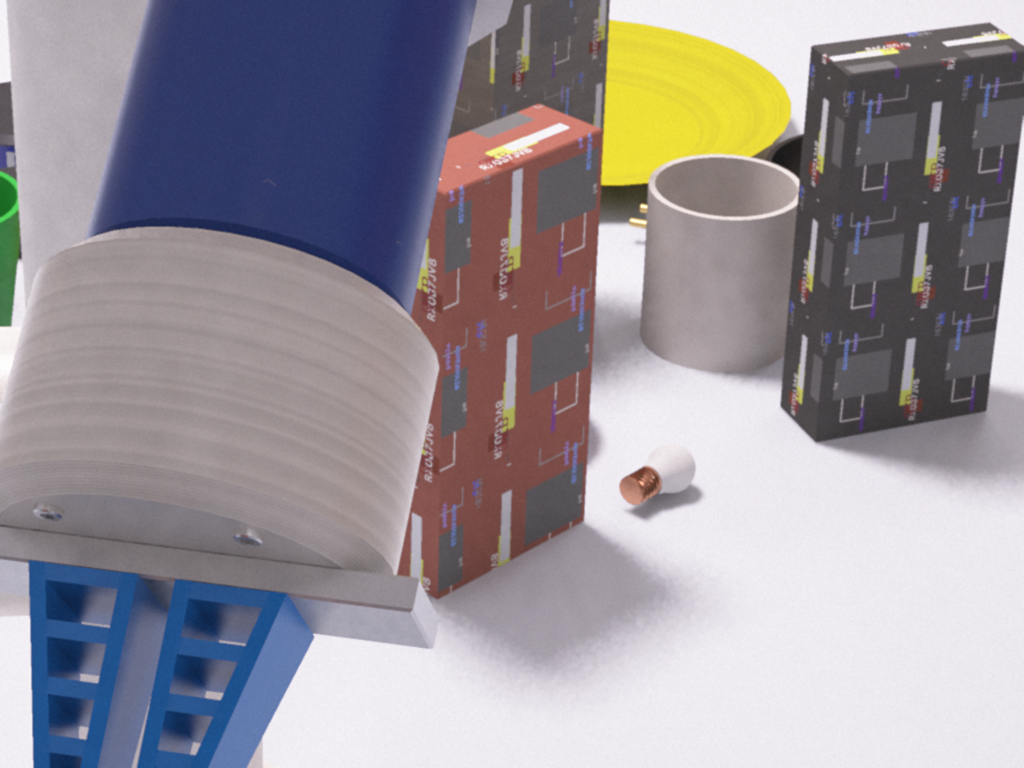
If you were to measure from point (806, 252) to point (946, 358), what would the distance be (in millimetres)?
89

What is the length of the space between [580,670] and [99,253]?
71.3 cm

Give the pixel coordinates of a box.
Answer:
(901, 228)

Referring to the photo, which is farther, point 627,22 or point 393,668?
point 627,22

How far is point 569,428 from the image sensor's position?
1.231 m

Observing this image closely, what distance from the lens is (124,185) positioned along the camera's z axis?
1.591 feet

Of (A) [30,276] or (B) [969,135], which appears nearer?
(A) [30,276]

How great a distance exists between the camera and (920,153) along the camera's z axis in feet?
4.190

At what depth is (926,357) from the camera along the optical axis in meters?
1.333

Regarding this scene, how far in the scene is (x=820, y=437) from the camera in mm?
1331

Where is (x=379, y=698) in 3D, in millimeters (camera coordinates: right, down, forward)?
(-53, 126, 1142)

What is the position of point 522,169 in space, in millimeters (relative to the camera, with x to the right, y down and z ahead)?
(4, -86, 1144)

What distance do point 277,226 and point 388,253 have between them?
2.2 centimetres

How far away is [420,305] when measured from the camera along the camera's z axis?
1.148 metres

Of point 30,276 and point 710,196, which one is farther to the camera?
point 710,196

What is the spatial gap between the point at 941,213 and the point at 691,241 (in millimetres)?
127

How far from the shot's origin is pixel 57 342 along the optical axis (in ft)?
1.532

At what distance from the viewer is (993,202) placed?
1306 millimetres

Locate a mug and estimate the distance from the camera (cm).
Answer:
[718, 262], 136.2 cm
